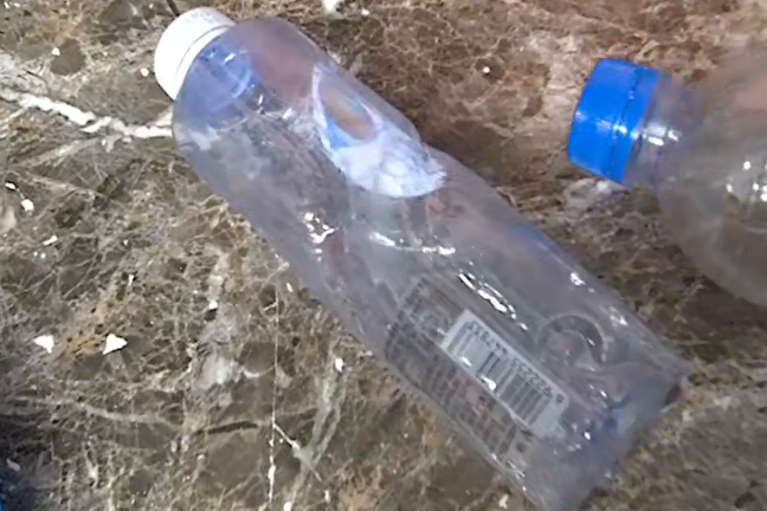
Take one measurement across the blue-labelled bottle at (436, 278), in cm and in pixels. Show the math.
Physical size ≈ 18.1 cm
Edges: (161, 40), (630, 447)
Apparent size = √((630 − 161)² + (447 − 40)²) = 621 px
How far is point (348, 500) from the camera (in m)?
0.238
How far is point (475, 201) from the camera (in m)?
0.209
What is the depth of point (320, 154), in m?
0.220
